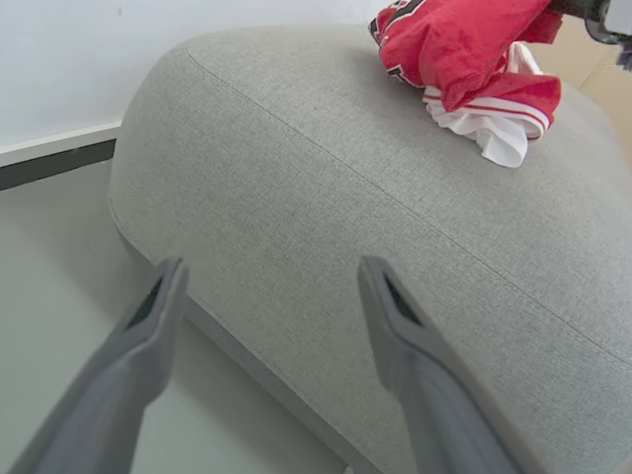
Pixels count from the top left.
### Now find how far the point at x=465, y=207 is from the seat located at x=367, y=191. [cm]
about 7.8 centimetres

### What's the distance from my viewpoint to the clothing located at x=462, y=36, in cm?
about 35.6 centimetres

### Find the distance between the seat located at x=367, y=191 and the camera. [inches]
about 13.8 inches

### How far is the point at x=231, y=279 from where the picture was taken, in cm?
about 40.7 centimetres

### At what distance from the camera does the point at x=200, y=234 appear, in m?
about 0.407 metres

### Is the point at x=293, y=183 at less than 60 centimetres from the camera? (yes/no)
yes

